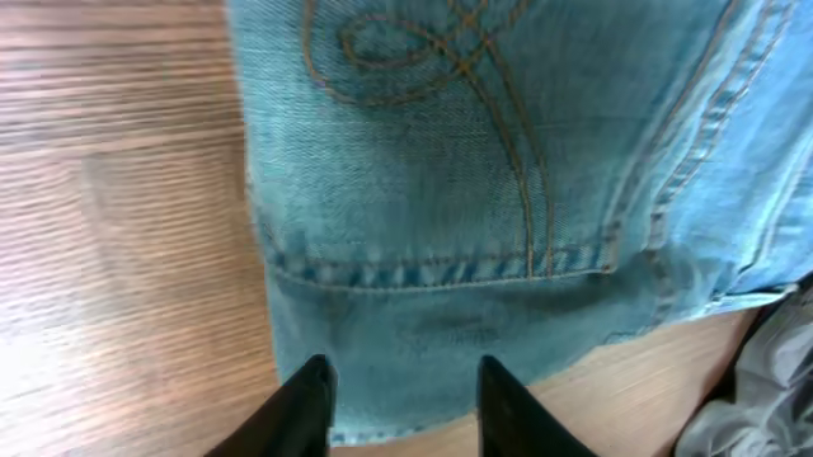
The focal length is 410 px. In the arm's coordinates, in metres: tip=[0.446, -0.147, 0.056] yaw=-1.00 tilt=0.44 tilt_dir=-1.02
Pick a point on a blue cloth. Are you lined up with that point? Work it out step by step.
Blue cloth: at (529, 173)
Spot straight below the gripper: (333, 258)
Gap right in the picture ≈ 0.079 m
Gap up in the picture ≈ 0.021 m
Picture right, in the arm's axes = (cos(yaw), sin(yaw)) = (cos(-1.00), sin(-1.00)) = (0.540, -0.841)
Picture up, in the arm's axes = (-sin(yaw), cos(yaw)) = (0.841, 0.540)
Move = gap right × picture right + gap up × picture up = 0.079 × (0.540, -0.841) + 0.021 × (0.841, 0.540) = (0.060, -0.055) m
Goal = tip + move = (0.446, -0.147) + (0.060, -0.055) = (0.506, -0.202) m
Length of the move = √(0.060² + (-0.055)²) = 0.081 m
Lined up (within 0.02 m)? 0.081 ≥ 0.02, so no
